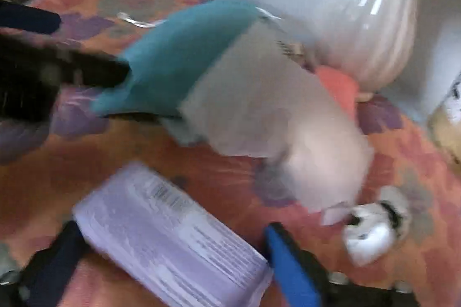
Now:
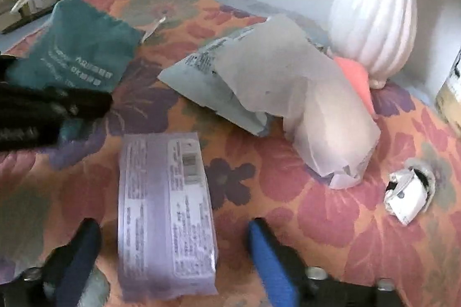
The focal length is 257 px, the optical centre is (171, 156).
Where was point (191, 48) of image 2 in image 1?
hidden
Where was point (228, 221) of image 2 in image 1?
hidden
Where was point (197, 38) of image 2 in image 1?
hidden
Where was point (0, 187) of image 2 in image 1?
out of view
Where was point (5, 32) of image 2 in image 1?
out of view
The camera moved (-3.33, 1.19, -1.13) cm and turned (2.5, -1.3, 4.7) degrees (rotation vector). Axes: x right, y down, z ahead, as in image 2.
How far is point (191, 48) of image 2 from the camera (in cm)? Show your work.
Same point in image 1: hidden, so can't triangulate
Depth by eye ≈ 21.8 cm
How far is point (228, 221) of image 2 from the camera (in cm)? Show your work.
Same point in image 1: hidden, so can't triangulate
Depth by eye ≈ 12.4 cm
